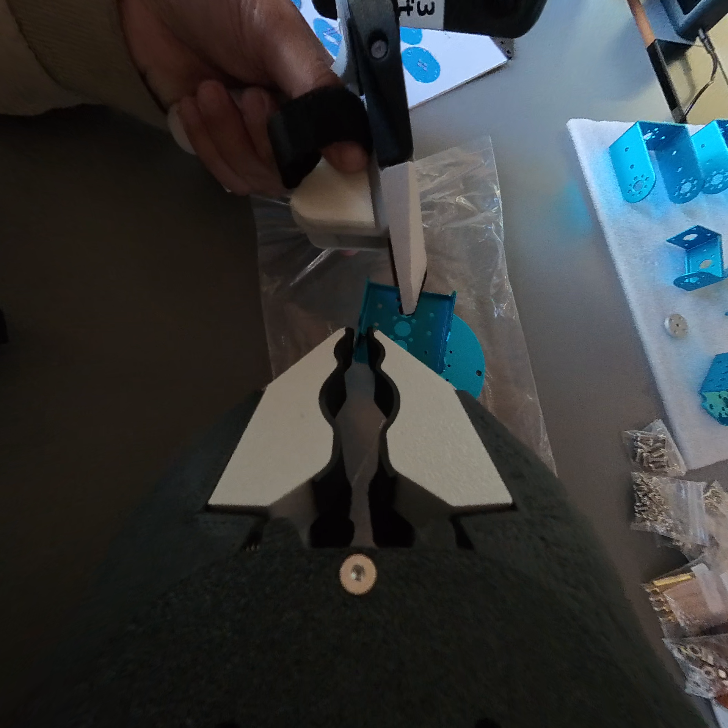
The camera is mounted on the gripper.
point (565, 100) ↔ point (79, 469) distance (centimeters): 46.8
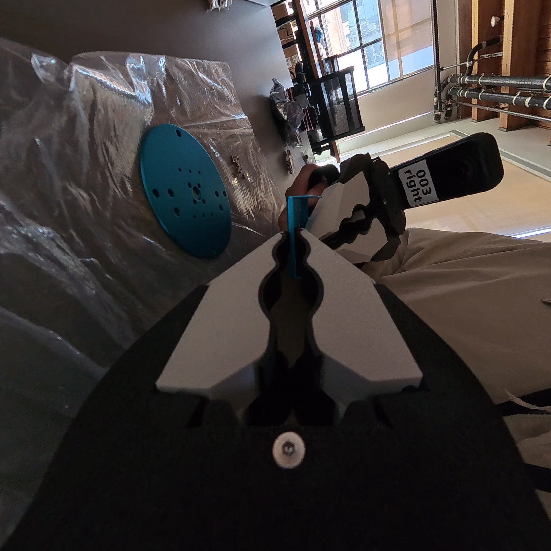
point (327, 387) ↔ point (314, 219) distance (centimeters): 11.9
